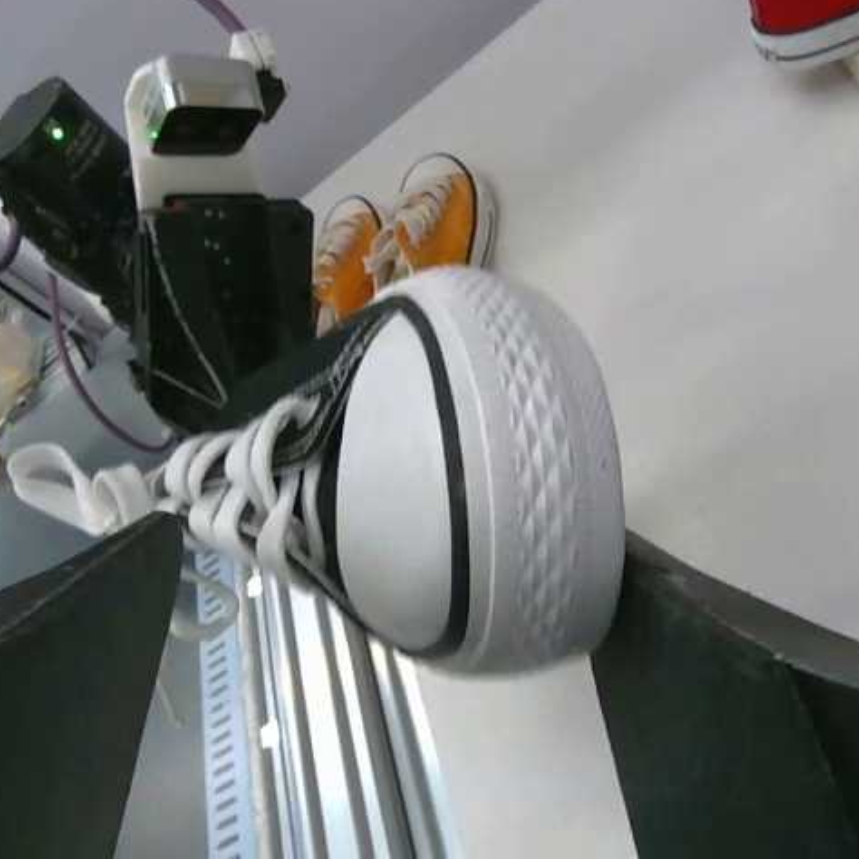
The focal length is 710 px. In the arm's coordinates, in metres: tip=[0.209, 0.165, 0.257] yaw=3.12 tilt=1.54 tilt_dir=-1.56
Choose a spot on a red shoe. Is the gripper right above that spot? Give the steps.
Red shoe: pixel (801, 26)
Where the gripper would land: (679, 759)
Error right in the picture: about 0.178 m
Error up in the picture: about 0.365 m
Picture right, in the arm's axes = (cos(yaw), sin(yaw)) = (cos(3.12), sin(3.12)) = (-1.000, 0.022)
Picture up, in the arm's axes = (-sin(yaw), cos(yaw)) = (-0.022, -1.000)
Move = error right * picture right + error up * picture up = 0.178 * (-1.000, 0.022) + 0.365 * (-0.022, -1.000) = (-0.186, -0.361) m
New position = tip + move = (0.209, 0.165) + (-0.186, -0.361) = (0.023, -0.196) m
Distance to move = sqrt((-0.186)^2 + (-0.361)^2) = 0.406 m
Lined up (within 0.02 m)? 0.406 >= 0.02, so no
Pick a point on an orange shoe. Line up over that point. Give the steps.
Orange shoe: pixel (443, 223)
Where the gripper would land: (679, 759)
Error right in the picture: about -0.075 m
Error up in the picture: about 0.385 m
Picture right, in the arm's axes = (cos(yaw), sin(yaw)) = (cos(3.12), sin(3.12)) = (-1.000, 0.022)
Picture up, in the arm's axes = (-sin(yaw), cos(yaw)) = (-0.022, -1.000)
Move = error right * picture right + error up * picture up = -0.075 * (-1.000, 0.022) + 0.385 * (-0.022, -1.000) = (0.067, -0.387) m
New position = tip + move = (0.209, 0.165) + (0.067, -0.387) = (0.276, -0.222) m
Distance to move = sqrt(0.067^2 + (-0.387)^2) = 0.393 m
Lined up before moving (within 0.02 m)? 0.393 >= 0.02, so no
